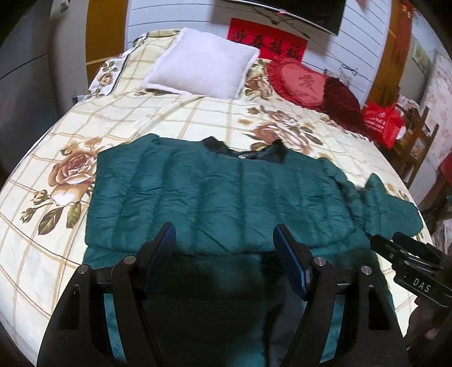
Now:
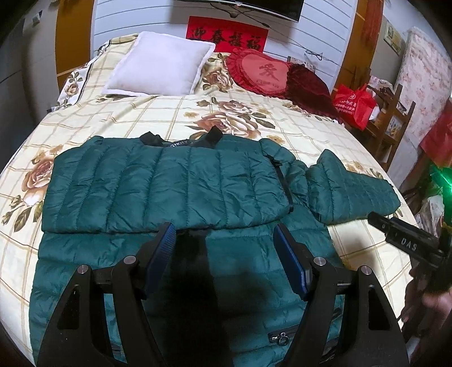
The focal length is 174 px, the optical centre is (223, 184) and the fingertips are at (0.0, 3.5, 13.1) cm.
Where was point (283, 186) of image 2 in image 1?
[348, 208]
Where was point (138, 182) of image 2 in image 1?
[223, 197]
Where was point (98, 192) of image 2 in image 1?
[173, 206]
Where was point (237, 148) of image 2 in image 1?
[304, 166]
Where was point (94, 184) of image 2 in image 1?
[166, 195]
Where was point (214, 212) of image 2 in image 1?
[297, 232]
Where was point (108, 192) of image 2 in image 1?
[188, 207]
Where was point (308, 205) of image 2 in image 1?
[361, 226]
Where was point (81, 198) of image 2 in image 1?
[150, 211]
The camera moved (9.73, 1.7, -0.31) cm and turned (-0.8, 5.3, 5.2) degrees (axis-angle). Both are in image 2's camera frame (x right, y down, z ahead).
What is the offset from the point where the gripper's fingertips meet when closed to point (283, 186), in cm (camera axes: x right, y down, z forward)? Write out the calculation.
In image 1: (348, 208)
Lens distortion: too large to triangulate
Depth by eye ≈ 26.2 cm
Right of the camera ≈ 9.4 cm
Down from the camera ≈ 0.2 cm
From the fingertips = (right, down, depth) - fingertips = (9.4, 0.2, 26.2) - (0.0, 3.5, 13.1) = (9.4, -3.3, 13.1) cm
Between the fingers? no
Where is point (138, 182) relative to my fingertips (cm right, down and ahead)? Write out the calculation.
In image 1: (223, 197)
Lens distortion: too large to triangulate
Depth by eye ≈ 21.1 cm
Right of the camera ≈ -11.3 cm
Down from the camera ≈ -0.3 cm
From the fingertips = (right, down, depth) - fingertips = (-11.3, -0.3, 21.1) - (0.0, 3.5, 13.1) = (-11.3, -3.8, 8.0) cm
Between the fingers? no
